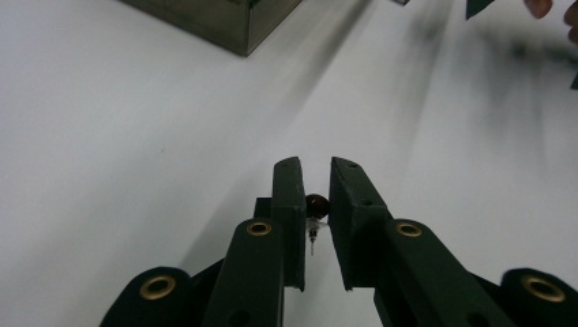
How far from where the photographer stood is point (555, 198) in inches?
6.87

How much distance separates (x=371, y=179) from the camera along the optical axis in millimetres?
159

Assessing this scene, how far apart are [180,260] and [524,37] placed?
1.115 feet

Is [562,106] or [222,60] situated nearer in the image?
[222,60]

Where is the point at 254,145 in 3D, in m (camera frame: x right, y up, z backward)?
(-0.019, 0.010, -0.158)

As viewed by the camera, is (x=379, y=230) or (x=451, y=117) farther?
(x=451, y=117)

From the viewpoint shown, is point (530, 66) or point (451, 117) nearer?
point (451, 117)

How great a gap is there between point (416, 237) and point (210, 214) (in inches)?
3.65

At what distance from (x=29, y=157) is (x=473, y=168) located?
233 millimetres

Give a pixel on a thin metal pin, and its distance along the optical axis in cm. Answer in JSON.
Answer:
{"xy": [315, 207], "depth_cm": 9.4}

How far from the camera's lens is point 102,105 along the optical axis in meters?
0.155

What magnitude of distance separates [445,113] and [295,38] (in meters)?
0.116

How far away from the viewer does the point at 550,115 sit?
0.216m

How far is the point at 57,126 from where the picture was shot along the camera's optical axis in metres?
0.144

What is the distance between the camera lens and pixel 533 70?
0.804ft

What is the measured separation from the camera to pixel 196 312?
0.191 ft

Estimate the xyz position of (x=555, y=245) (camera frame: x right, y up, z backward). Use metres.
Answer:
(0.142, -0.044, -0.157)

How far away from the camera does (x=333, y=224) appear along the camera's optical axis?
0.094m
